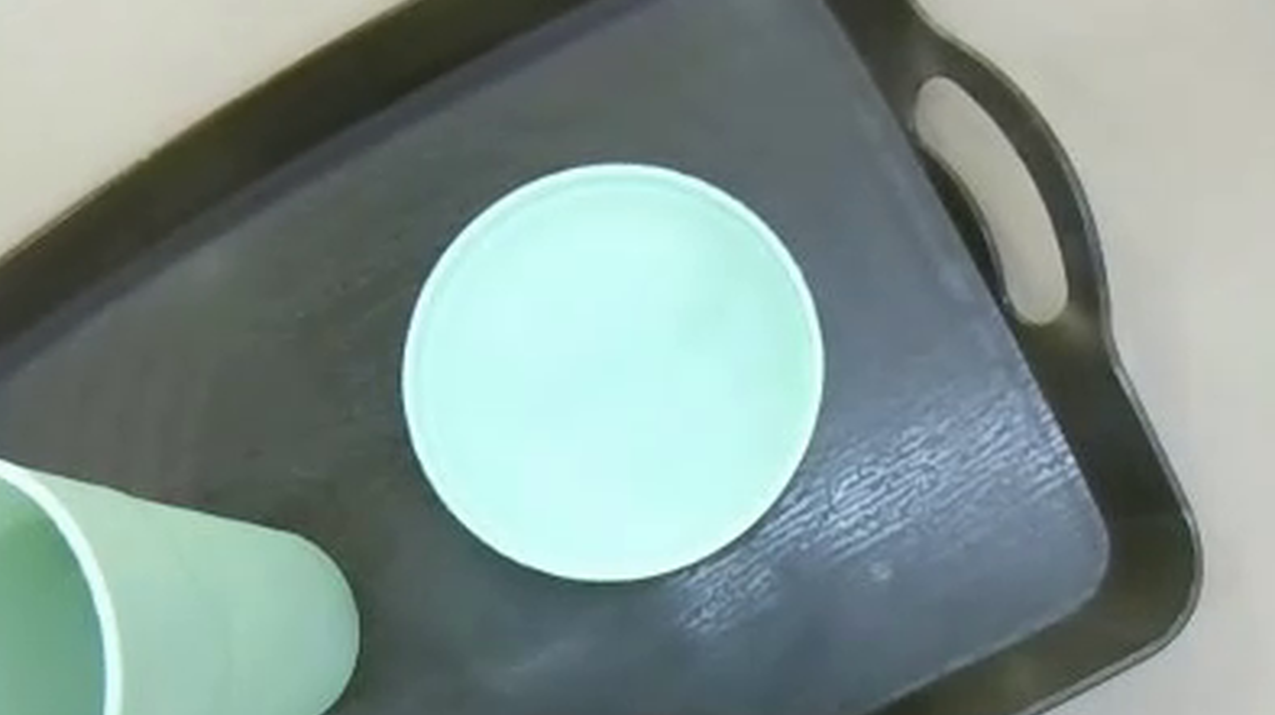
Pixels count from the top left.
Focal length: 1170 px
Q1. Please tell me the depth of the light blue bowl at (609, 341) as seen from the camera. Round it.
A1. 32 centimetres

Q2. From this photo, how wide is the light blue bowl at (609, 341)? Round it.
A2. 11 centimetres

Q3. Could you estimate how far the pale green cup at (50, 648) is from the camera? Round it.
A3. 29 centimetres

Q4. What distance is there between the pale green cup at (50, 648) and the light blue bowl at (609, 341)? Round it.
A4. 18 centimetres

